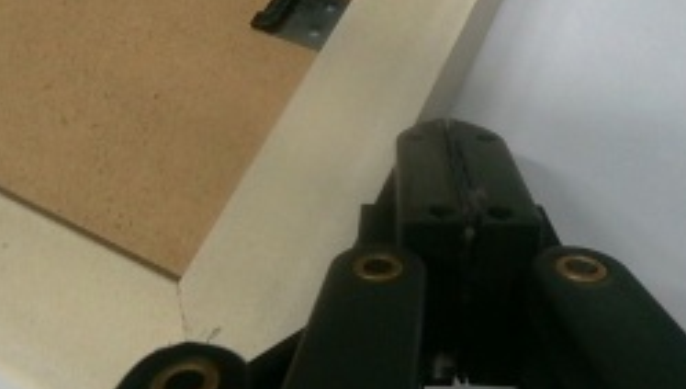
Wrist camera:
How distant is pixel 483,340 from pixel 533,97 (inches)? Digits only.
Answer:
2.4
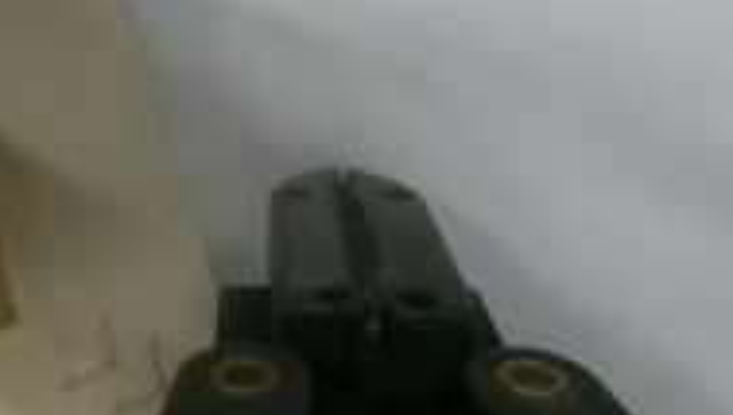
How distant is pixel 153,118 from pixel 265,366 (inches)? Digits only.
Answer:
2.1
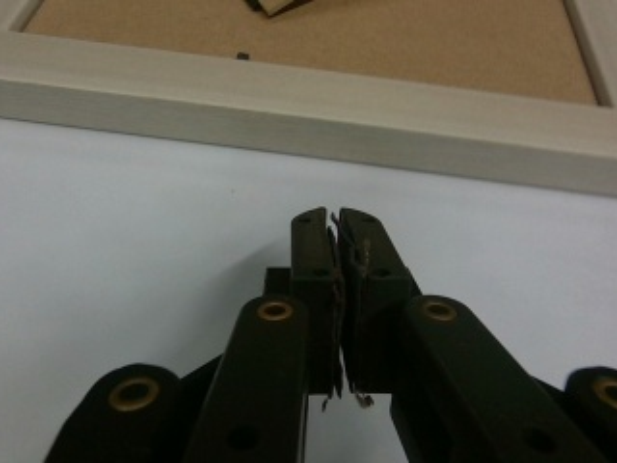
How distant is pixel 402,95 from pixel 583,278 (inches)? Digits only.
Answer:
4.2
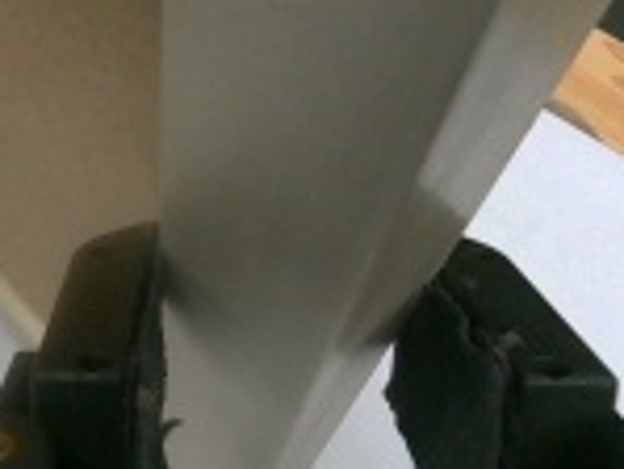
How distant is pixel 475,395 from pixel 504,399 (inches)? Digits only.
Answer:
0.2
